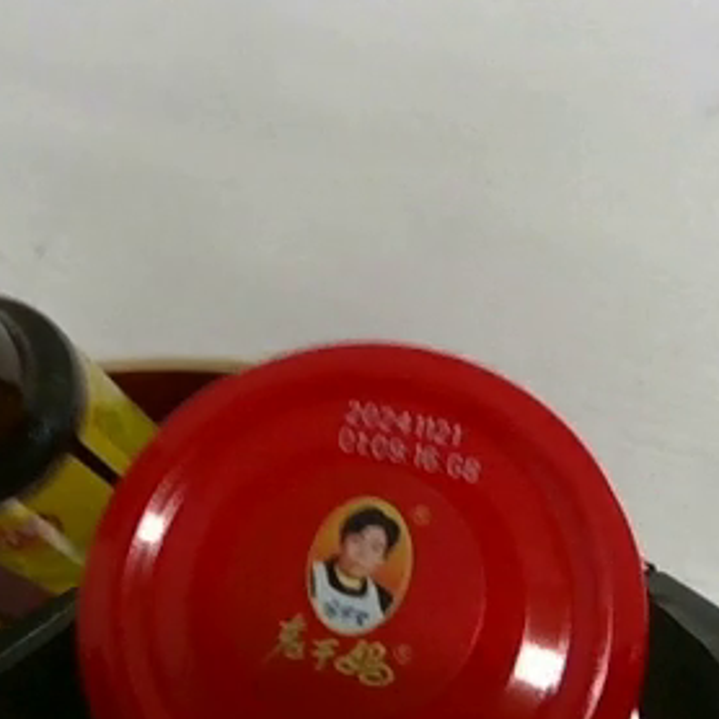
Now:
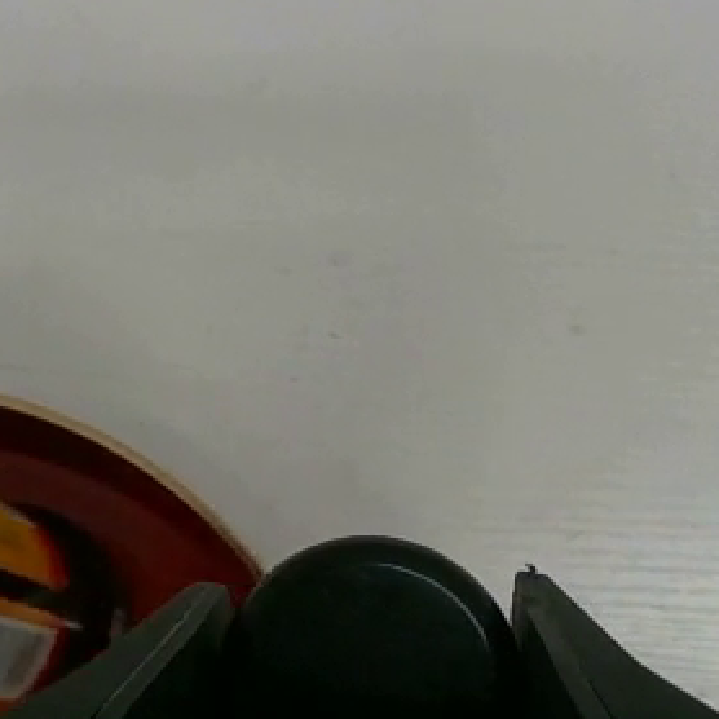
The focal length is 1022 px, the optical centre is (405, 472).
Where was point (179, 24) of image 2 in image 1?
[625, 19]
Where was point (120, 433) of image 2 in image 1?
hidden
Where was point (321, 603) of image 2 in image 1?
moved
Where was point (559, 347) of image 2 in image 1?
out of view
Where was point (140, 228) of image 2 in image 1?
[565, 241]
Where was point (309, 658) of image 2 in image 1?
moved
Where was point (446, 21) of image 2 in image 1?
out of view
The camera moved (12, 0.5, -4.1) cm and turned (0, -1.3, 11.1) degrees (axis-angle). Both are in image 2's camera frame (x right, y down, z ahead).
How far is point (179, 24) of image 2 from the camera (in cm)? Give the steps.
Same point in image 1: (625, 19)
Lens distortion: small
With the camera's turn undone = (625, 19) rotated by (0, 1.3, -11.1) degrees = (557, -19)
Disparity in x = 557 - 179 = 378 px
Pixels from centre = 557 - 405 = 152 px
Depth = (focal length * move right - pixels from centre * move ahead) / disparity = (1022 * 12 - 152 * (-4.1)) / 378 = (12264 - (-623.2)) / 378 = 12887.2 / 378 = 34.1 cm
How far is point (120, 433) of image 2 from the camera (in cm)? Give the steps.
Same point in image 1: hidden, so can't triangulate
Estimated depth: about 30.2 cm
